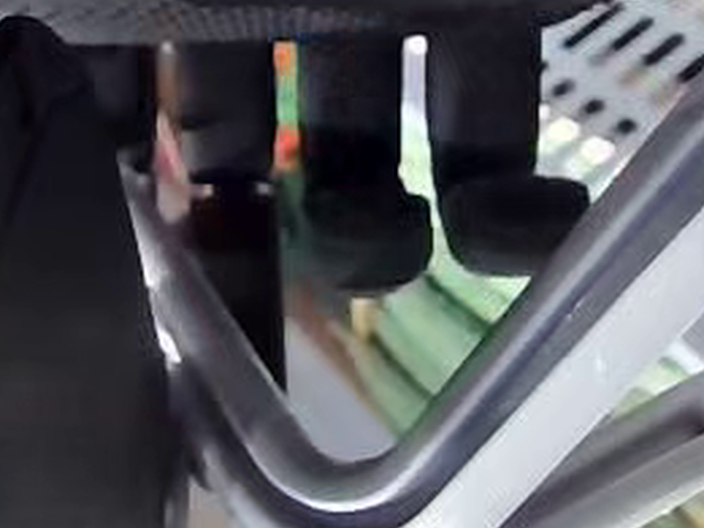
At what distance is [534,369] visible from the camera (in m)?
0.09

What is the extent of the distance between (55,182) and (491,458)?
0.186ft

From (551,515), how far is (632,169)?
0.153 feet

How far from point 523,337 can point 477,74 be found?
0.05 m

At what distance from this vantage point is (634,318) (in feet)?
0.30

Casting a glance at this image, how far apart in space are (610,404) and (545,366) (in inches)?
0.50

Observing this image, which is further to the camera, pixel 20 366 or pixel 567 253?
pixel 567 253

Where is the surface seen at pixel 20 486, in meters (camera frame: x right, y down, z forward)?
(-0.026, 0.018, 0.064)

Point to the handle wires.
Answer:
(616, 328)

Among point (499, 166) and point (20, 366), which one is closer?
point (20, 366)

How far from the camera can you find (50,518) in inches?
2.73

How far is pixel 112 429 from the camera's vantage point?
78 millimetres

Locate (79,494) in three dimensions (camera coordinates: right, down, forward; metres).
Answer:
(-0.024, 0.021, 0.073)

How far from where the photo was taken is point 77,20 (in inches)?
3.38

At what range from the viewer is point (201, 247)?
0.408 feet

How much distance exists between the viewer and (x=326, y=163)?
5.27 inches

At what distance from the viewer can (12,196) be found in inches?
2.33
